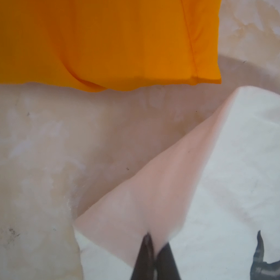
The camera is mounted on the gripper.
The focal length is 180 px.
- So how far away from us is the cloth seen at [253, 176] in this picture? A rough figure will do. Write numbers in words.
- One hundred eighty-one millimetres
- Tell me the distance from the viewpoint to the orange shorts seen at [68, 28]. A rough figure will do. Write numbers in words.
- One hundred ten millimetres
- Assess if the surface at [22, 227] is at a larger distance from the camera than the surface at [230, 1].
- Yes
- So how far away from us is the surface at [139, 118] in this picture? A rough figure will do. Write numbers in words.
- One hundred sixty-two millimetres
- Could you check which is nearer to the camera, the surface at [263, 10] or the surface at [185, 271]?
- The surface at [263, 10]
- Compute the depth of the surface at [105, 278] in camera coordinates. A rough figure will do. Write numbers in words.
- Two hundred four millimetres
- how far away is the surface at [237, 184] from the camera in this shot
A rough figure will do. Write numbers in words.
- One hundred eighty-three millimetres
- The orange shorts seen at [68, 28] is how far from the cloth seen at [253, 176]? A rough figure will do. Write numbers in words.
- One hundred ninety-eight millimetres
